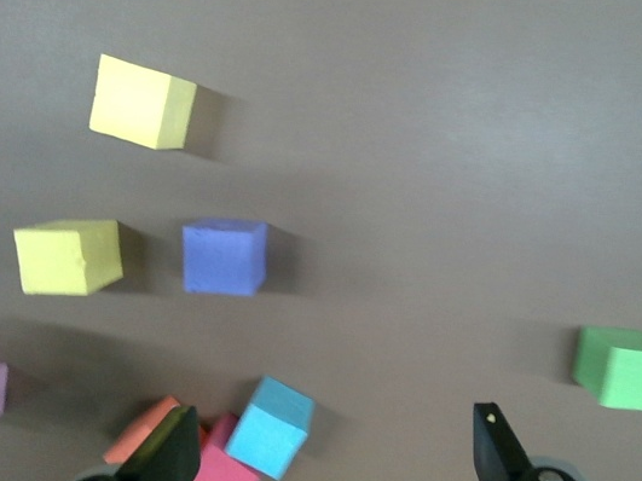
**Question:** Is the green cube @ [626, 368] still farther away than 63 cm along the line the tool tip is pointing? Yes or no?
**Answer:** No

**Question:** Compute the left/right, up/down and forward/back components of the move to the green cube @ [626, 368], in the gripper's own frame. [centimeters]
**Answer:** 25.2 cm to the right / 8.8 cm down / 25.3 cm forward

